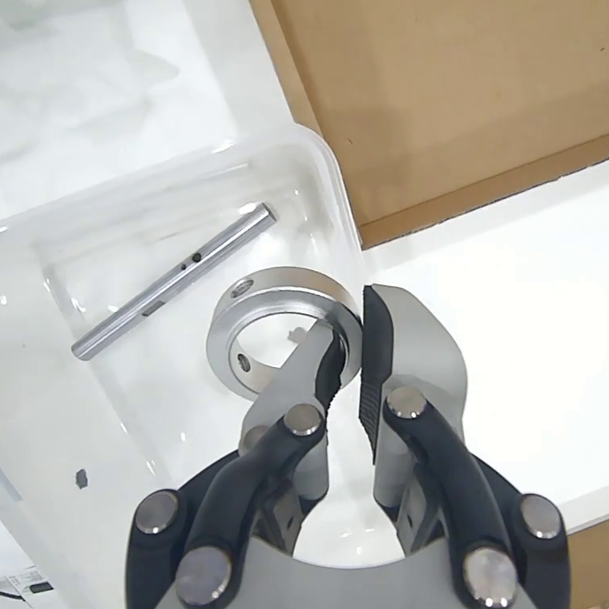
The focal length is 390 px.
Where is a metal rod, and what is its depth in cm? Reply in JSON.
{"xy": [255, 223], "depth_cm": 23.8}
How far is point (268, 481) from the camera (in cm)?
7.3
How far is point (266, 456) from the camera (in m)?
0.077
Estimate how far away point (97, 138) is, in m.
0.223
